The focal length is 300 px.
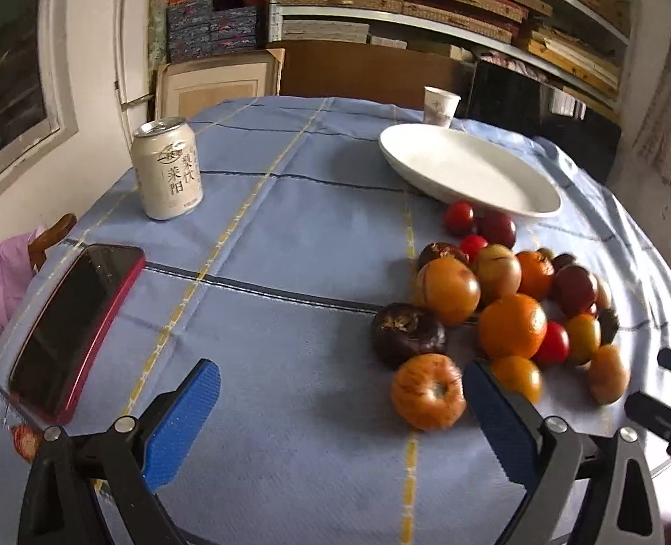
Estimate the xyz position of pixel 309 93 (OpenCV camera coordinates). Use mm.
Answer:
(-123, -827, 1205)

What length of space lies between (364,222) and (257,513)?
0.242 m

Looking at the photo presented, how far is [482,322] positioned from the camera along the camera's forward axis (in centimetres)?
17.2

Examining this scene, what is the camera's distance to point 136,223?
0.248 metres

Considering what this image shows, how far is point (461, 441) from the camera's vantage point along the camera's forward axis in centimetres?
13.2

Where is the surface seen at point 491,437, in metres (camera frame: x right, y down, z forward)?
(0.051, 0.054, 0.076)

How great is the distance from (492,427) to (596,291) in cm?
17.8

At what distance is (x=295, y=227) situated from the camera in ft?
0.852

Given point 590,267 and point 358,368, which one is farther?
point 590,267

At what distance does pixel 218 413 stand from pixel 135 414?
0.053 meters

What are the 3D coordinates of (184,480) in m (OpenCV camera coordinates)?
(-0.076, 0.102, 0.108)

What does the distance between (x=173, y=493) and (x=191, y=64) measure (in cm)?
161.3

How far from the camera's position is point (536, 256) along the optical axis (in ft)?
0.654

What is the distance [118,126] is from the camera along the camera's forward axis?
3.298ft

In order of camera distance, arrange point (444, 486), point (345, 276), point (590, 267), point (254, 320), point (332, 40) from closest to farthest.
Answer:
point (444, 486) → point (254, 320) → point (345, 276) → point (590, 267) → point (332, 40)

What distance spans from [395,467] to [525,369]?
0.278 feet

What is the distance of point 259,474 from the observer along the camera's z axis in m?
0.116

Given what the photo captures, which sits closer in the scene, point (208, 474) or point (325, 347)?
point (208, 474)

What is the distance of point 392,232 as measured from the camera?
0.872ft

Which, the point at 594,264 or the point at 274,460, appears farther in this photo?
the point at 594,264

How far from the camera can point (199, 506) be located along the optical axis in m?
0.099

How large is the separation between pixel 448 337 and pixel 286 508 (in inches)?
5.68

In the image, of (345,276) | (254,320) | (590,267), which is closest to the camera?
(254,320)
